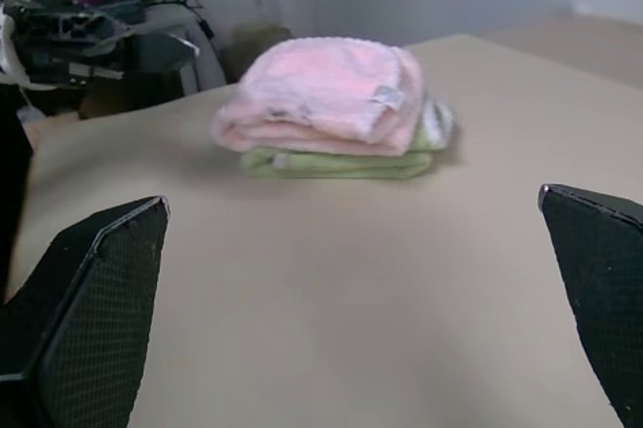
Range to the towel near <321, 96>? Roughly is fine. Spell it out.
Forty-four centimetres.

Whats the length of the towel near <321, 96>
Roughly is fine. Spell it out.
Sixteen centimetres.

